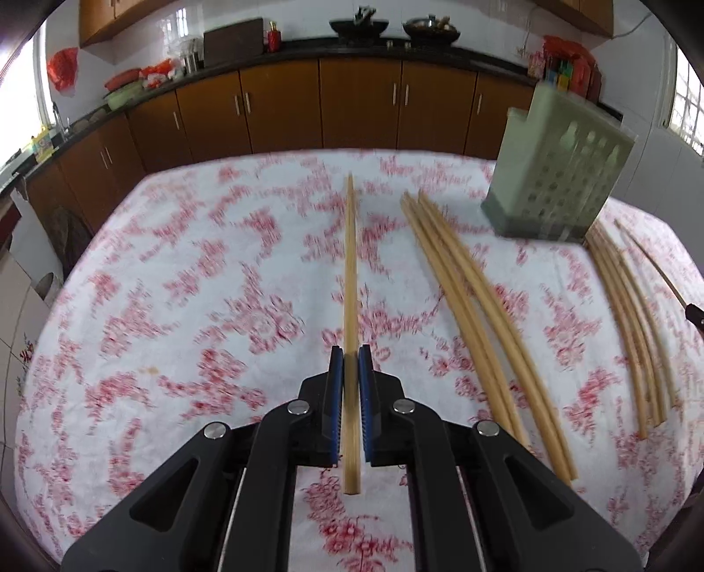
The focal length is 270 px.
Of pixel [231, 147] and pixel [280, 221], the one nearer the lens is pixel [280, 221].
Of pixel [238, 388] and pixel [536, 225], the one nearer the lens is pixel [238, 388].
Of pixel [387, 144] and pixel [450, 419], the one nearer the lens is pixel [450, 419].
Pixel [421, 400] sits 12.5 centimeters from the camera.
Between pixel [280, 221] and pixel [536, 225], the distance is 22.4 centimeters.
The real-world distance between pixel [231, 147] and pixel [421, 400] is approximately 144.8 centimeters.
From pixel [238, 388] to pixel [450, 419] it is 11.0 centimeters.
